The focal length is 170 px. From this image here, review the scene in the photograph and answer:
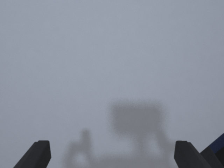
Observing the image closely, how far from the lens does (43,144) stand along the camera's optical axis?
0.110 m

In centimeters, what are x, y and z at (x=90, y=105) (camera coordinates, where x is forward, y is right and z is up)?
(25.1, -3.2, -3.2)

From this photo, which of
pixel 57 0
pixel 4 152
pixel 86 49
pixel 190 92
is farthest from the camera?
pixel 4 152

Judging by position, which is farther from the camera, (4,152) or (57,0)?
(4,152)

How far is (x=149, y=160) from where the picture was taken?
310 millimetres

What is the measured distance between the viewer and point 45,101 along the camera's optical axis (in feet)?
0.802

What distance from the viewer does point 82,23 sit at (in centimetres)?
19.8

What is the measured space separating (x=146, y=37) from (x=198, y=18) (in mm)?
63

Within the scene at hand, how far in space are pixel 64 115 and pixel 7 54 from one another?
111 mm

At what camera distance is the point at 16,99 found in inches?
9.49

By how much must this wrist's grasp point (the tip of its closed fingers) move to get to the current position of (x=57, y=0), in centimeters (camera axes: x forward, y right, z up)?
(6.9, -6.0, 13.6)

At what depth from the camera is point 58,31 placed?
20.1 centimetres

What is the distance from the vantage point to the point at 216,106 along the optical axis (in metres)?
0.260

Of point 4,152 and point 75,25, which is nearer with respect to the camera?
point 75,25

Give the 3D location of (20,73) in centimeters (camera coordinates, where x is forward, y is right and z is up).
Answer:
(22.4, -11.9, 1.3)

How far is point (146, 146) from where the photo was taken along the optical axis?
0.294 meters

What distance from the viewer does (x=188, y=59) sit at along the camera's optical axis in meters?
0.223

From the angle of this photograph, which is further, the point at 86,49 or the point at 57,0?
the point at 86,49

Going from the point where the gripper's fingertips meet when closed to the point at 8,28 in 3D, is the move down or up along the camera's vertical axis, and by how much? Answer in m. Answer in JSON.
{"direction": "up", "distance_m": 0.109}

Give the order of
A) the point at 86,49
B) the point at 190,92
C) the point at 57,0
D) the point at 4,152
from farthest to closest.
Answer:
the point at 4,152 → the point at 190,92 → the point at 86,49 → the point at 57,0

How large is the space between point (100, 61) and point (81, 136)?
13.2 centimetres

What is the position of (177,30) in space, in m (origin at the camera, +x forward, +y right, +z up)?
(0.206, 0.078, 0.064)

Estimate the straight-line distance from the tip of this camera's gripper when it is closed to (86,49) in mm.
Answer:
133

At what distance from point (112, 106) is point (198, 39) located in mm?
145

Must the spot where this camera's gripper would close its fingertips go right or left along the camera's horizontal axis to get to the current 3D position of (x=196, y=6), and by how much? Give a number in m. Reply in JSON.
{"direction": "right", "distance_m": 0.096}

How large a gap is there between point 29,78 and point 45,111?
5.6 centimetres

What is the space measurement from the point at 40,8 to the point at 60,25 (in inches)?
1.05
